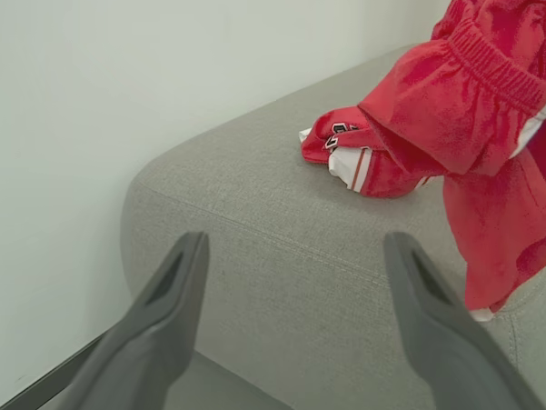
The spot at (510, 114) or the spot at (213, 408), which one's closer?
Answer: the spot at (510, 114)
Which object, the spot at (132, 2) or the spot at (246, 310), has more distance to the camera?
Answer: the spot at (132, 2)
Measure how far the spot at (132, 2) and the spot at (213, 408) are from each other.
Answer: about 56.3 centimeters
What's the as-the-crow-flies distance from the spot at (510, 114) to the spot at (197, 29)?
Answer: about 53.2 centimeters
how far away is the spot at (38, 285) from the camera in this shot
Answer: about 60.7 centimeters
How far off is the spot at (89, 285) from whoever took this picture?
Answer: about 67.3 centimeters
